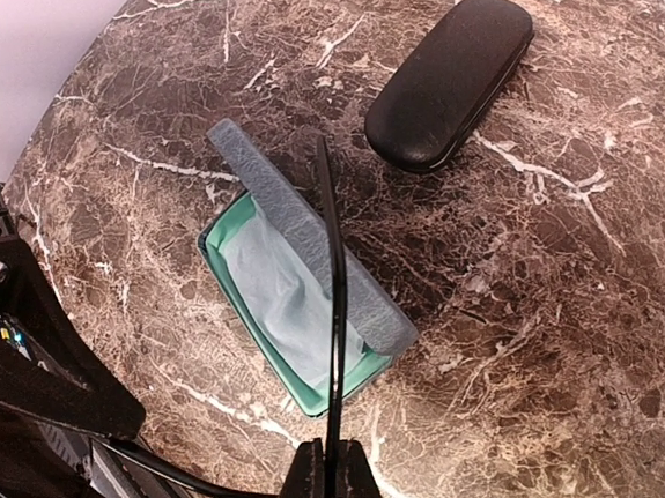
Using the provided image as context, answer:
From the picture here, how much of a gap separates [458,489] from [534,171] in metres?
0.202

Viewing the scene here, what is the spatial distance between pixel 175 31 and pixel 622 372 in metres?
0.557

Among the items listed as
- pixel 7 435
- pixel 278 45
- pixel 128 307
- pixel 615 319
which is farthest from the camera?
pixel 278 45

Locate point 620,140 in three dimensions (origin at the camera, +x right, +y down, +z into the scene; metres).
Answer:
(0.195, -0.074, 0.213)

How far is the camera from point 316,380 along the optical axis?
0.235 meters

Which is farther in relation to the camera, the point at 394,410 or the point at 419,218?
the point at 419,218

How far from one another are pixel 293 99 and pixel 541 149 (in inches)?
7.80

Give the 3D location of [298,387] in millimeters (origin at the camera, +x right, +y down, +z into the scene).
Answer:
(-20, 85, 232)

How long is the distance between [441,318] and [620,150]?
6.61 inches

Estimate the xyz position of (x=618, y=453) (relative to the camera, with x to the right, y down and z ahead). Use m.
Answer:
(0.166, 0.117, 0.167)

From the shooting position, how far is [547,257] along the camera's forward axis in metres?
0.215

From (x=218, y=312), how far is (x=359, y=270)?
0.505 ft

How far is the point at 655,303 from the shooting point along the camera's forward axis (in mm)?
182

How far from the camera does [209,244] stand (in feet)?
0.948

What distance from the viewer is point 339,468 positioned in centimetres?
7.7

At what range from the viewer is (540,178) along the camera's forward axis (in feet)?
0.748

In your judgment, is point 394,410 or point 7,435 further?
point 394,410

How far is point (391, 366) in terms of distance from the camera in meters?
0.229

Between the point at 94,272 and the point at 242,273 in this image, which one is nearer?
the point at 242,273

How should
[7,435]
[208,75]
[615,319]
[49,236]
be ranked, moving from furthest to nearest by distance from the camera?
1. [49,236]
2. [208,75]
3. [615,319]
4. [7,435]

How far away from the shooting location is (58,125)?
0.474 metres

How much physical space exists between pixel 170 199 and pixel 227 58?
0.157m

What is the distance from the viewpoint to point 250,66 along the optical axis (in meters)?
0.346
